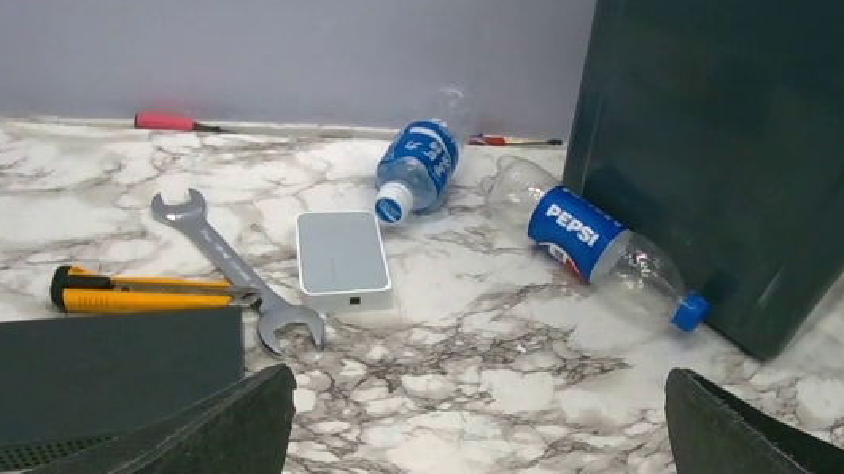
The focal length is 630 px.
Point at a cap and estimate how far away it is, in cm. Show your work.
Location: (695, 307)
Edge pixels: (682, 328), (702, 296)
Apparent size = sqrt((702 - 682)**2 + (328 - 296)**2) = 38 px
Real size ~ 3.1 cm
Depth = focal length * real size / apparent size = 630 * 3.1 / 38 = 51.4 cm
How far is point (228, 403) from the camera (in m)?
0.12
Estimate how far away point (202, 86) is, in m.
0.64
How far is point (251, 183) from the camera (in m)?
0.59
